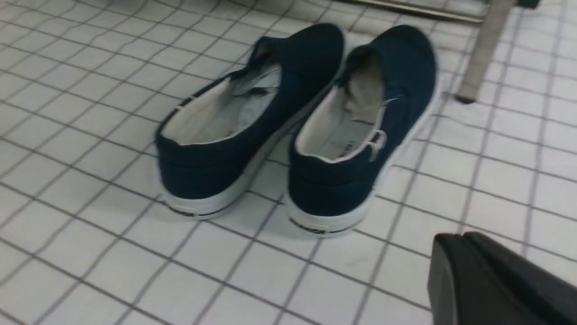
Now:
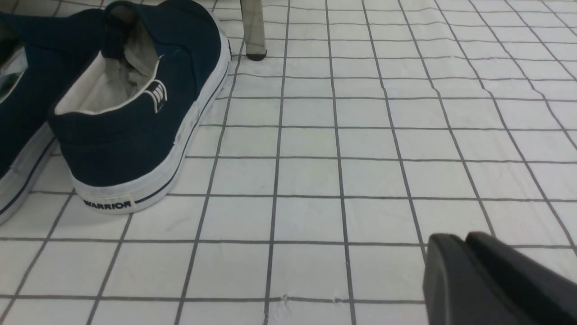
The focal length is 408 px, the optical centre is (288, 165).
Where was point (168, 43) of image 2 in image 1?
[392, 89]
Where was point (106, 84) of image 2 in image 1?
[329, 112]
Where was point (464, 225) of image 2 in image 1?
out of view
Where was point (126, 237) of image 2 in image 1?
[313, 260]
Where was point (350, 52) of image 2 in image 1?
[570, 118]
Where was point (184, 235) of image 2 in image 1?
[360, 275]
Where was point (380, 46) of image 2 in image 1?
out of view
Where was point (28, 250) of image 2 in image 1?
[239, 244]
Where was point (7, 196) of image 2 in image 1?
[234, 194]
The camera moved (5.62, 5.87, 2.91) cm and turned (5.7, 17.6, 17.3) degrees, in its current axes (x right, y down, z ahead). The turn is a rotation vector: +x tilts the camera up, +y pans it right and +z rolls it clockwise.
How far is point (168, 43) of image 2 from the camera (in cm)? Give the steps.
In image 1: (392, 89)
Lens distortion: small
Without the rotation = (392, 89) rotated by (-5.7, -17.6, -17.3) degrees = (246, 123)
Shift in y = 123 - 43 = 80 px
Pixels from centre = 123 - 165 = -42 px
Depth = (focal length * move down - pixels from centre * move ahead) / shift = (408 * 5.87 - (-42) * 2.91) / 80 = (2394.96 - (-122.22)) / 80 = 2517.18 / 80 = 31.5 cm
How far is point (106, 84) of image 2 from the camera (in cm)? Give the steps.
In image 1: (329, 112)
Lens distortion: small
Without the rotation = (329, 112) rotated by (-5.7, -17.6, -17.3) degrees = (192, 161)
Shift in x = 192 - 106 = 86 px
Pixels from centre = 192 - 288 = -96 px
Depth = (focal length * move right - pixels from centre * move ahead) / shift = (408 * 5.62 - (-96) * 2.91) / 86 = (2292.96 - (-279.36)) / 86 = 2572.32 / 86 = 29.9 cm
